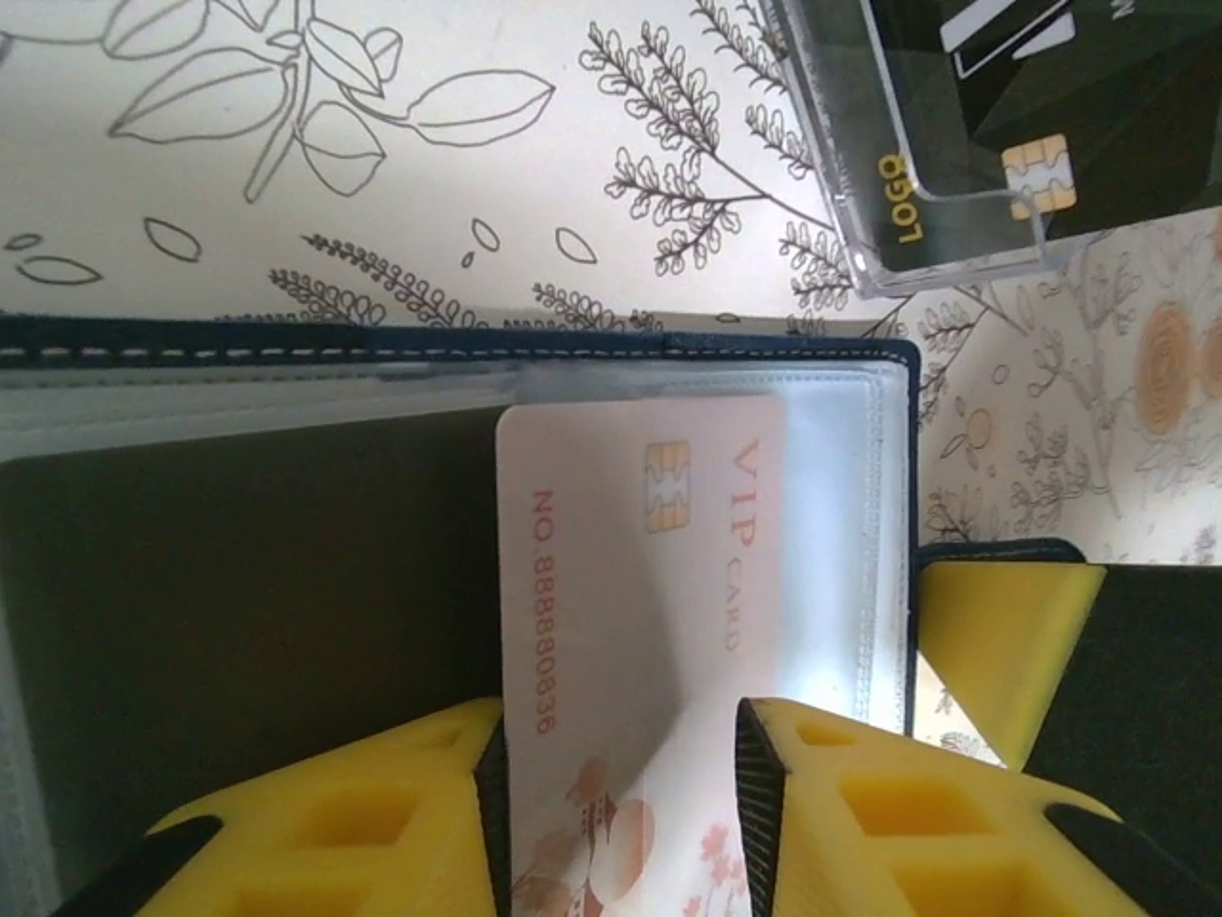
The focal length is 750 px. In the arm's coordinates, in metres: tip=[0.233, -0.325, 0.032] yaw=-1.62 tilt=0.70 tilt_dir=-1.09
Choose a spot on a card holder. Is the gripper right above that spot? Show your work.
Card holder: pixel (249, 514)
Going straight down, the gripper lands at: (628, 730)
Offset right in the image ≈ -0.040 m
Offset up in the image ≈ 0.031 m
Image right, in the arm's axes = (cos(yaw), sin(yaw)) = (cos(-1.62), sin(-1.62)) = (-0.049, -0.999)
Image up, in the arm's axes = (-sin(yaw), cos(yaw)) = (0.999, -0.049)
Move = offset right × image right + offset up × image up = -0.040 × (-0.049, -0.999) + 0.031 × (0.999, -0.049) = (0.033, 0.038) m
New position = tip + move = (0.233, -0.325) + (0.033, 0.038) = (0.266, -0.287) m
Length of the move = √(0.033² + 0.038²) = 0.050 m
Lined up (within 0.02 m)? 0.050 ≥ 0.02, so no
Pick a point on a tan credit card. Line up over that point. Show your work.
Tan credit card: pixel (638, 507)
Going straight down, the gripper lands at: (628, 730)
Offset right in the image ≈ 0.002 m
Offset up in the image ≈ 0.028 m
Image right, in the arm's axes = (cos(yaw), sin(yaw)) = (cos(-1.62), sin(-1.62)) = (-0.049, -0.999)
Image up, in the arm's axes = (-sin(yaw), cos(yaw)) = (0.999, -0.049)
Move = offset right × image right + offset up × image up = 0.002 × (-0.049, -0.999) + 0.028 × (0.999, -0.049) = (0.028, -0.003) m
New position = tip + move = (0.233, -0.325) + (0.028, -0.003) = (0.261, -0.328) m
Length of the move = √(0.028² + (-0.003)²) = 0.028 m
Lined up before moving (within 0.02 m)? 0.028 ≥ 0.02, so no
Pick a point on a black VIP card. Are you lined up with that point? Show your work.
Black VIP card: pixel (1079, 106)
Going straight down, the gripper lands at: (628, 730)
Offset right in the image ≈ 0.063 m
Offset up in the image ≈ 0.081 m
Image right, in the arm's axes = (cos(yaw), sin(yaw)) = (cos(-1.62), sin(-1.62)) = (-0.049, -0.999)
Image up, in the arm's axes = (-sin(yaw), cos(yaw)) = (0.999, -0.049)
Move = offset right × image right + offset up × image up = 0.063 × (-0.049, -0.999) + 0.081 × (0.999, -0.049) = (0.078, -0.067) m
New position = tip + move = (0.233, -0.325) + (0.078, -0.067) = (0.311, -0.392) m
Length of the move = √(0.078² + (-0.067)²) = 0.103 m
Lined up (within 0.02 m)? 0.103 ≥ 0.02, so no
